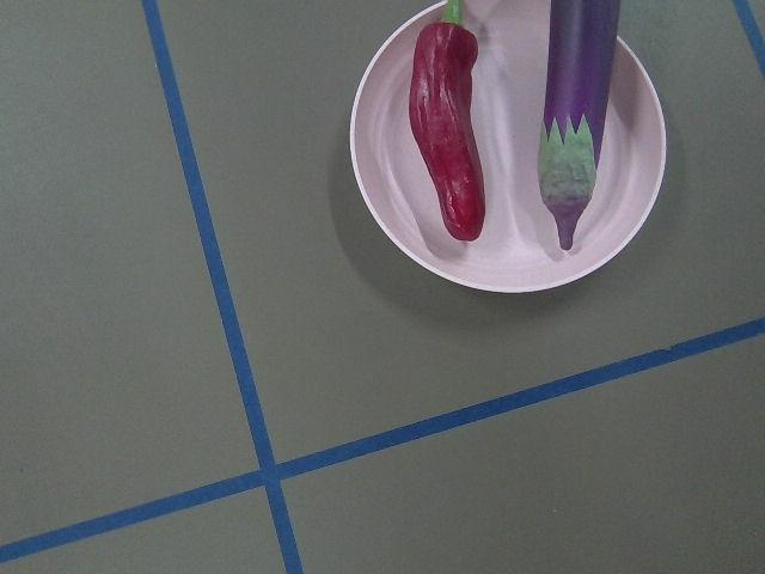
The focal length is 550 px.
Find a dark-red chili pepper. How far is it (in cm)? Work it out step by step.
Location: (445, 126)
Edge pixels: (410, 123), (471, 120)
Size in the image = √((471 - 410)² + (123 - 120)²) = 61 px
Actual size ≈ 3.8 cm
Distance = focal length × actual size / size in the image = 550 × 3.8 / 61 = 34.3 cm
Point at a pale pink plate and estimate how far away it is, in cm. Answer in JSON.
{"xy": [514, 157], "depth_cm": 37.0}
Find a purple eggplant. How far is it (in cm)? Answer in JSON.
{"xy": [580, 72], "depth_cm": 32.9}
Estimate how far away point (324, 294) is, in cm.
36.6
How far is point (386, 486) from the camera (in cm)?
35.1
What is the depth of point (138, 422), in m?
0.36
